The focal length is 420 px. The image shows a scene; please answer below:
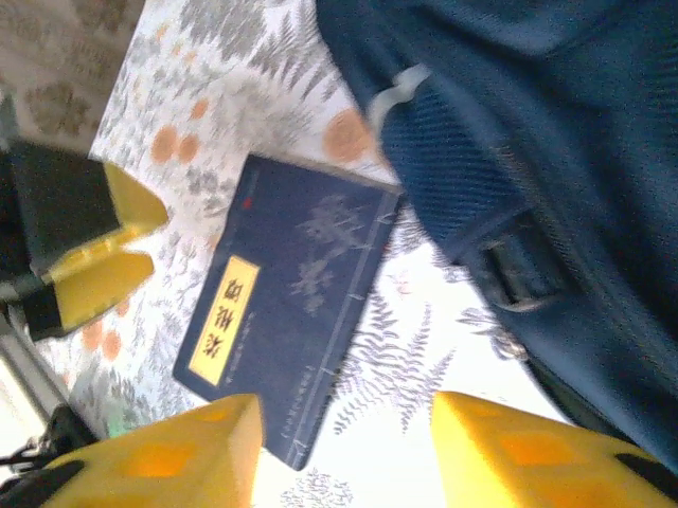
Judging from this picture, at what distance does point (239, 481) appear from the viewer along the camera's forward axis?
0.073 metres

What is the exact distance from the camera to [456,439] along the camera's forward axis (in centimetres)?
7.4

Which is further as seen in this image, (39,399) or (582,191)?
(39,399)

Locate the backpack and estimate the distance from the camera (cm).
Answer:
(530, 138), 13.2 cm

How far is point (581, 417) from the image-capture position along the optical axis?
0.536 feet

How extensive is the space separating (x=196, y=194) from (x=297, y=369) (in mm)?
191

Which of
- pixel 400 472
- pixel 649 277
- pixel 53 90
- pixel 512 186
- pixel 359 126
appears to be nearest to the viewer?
pixel 649 277

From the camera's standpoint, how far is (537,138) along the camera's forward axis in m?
0.131

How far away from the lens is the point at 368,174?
0.274 m

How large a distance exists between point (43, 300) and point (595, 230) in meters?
0.277

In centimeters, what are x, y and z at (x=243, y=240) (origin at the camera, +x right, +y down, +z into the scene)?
(-7.4, -1.0, 30.9)

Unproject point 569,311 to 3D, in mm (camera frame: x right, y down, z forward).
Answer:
(80, 20, 144)

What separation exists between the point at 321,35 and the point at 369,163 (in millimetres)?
82

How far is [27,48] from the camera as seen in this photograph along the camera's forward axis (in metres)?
0.470

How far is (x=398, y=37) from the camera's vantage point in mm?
163

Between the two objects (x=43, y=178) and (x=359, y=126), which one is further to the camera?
(x=359, y=126)

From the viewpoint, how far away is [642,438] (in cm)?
13.0

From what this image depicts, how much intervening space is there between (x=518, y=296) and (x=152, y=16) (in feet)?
1.661

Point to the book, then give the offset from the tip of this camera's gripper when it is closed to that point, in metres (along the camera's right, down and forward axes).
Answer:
(287, 307), offset (-0.038, 0.000, 0.185)
